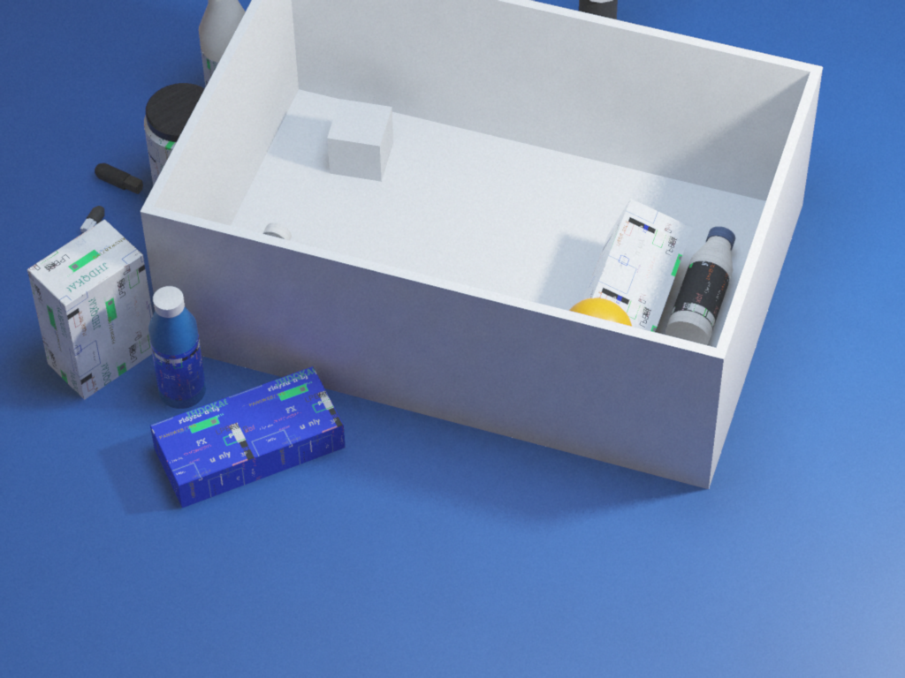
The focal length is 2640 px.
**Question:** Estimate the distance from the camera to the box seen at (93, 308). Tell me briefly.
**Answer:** The box seen at (93, 308) sits about 2.67 m away.

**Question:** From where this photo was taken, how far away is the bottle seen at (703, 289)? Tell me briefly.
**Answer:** About 2.78 m.

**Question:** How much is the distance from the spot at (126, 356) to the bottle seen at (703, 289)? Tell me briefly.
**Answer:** They're about 0.61 m apart.

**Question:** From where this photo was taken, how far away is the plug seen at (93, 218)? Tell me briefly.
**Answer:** It's about 2.89 m away.

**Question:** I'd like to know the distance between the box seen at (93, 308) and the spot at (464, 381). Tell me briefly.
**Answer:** Roughly 0.38 m in a straight line.

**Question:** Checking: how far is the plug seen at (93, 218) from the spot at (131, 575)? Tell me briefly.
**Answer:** Somewhere around 0.46 m.

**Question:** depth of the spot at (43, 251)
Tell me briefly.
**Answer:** I'd estimate 2.88 m.

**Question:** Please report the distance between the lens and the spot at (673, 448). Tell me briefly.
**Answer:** The camera is 2.65 m from the spot at (673, 448).

